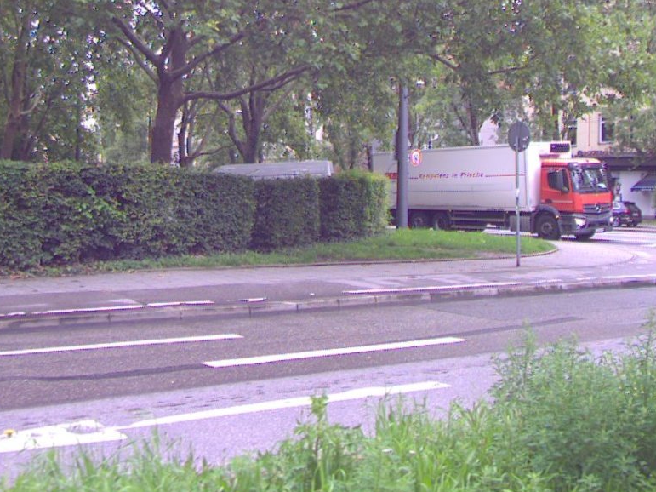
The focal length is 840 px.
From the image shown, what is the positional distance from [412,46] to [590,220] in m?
15.8

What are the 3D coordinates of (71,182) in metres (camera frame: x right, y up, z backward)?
(-4.30, 1.01, -13.64)

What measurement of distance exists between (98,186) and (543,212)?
75.5ft

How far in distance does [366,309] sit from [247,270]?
3486mm

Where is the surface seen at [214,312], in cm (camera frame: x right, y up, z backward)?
(-146, -82, -1069)

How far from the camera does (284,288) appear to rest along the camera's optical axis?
12238 mm

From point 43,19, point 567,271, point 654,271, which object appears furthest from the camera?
point 654,271

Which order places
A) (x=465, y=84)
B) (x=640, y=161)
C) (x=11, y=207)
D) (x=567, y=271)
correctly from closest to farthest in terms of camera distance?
(x=11, y=207) < (x=567, y=271) < (x=465, y=84) < (x=640, y=161)

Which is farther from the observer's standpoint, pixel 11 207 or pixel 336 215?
pixel 336 215

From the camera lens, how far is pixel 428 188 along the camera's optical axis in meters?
37.9

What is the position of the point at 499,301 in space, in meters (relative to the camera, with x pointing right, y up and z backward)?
(2.38, -0.74, -12.39)

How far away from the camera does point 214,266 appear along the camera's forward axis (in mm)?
14355

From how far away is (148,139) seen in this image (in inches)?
813

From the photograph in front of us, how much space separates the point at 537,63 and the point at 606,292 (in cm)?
503

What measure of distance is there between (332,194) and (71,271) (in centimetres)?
1021

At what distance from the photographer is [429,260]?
17024 mm

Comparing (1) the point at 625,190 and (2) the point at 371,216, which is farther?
(1) the point at 625,190

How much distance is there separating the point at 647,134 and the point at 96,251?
168ft

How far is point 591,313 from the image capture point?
11.2 m

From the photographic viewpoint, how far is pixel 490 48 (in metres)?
19.7

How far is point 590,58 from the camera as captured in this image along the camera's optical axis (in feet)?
58.8

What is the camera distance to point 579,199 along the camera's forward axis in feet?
109

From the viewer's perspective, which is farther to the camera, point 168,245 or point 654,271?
point 654,271
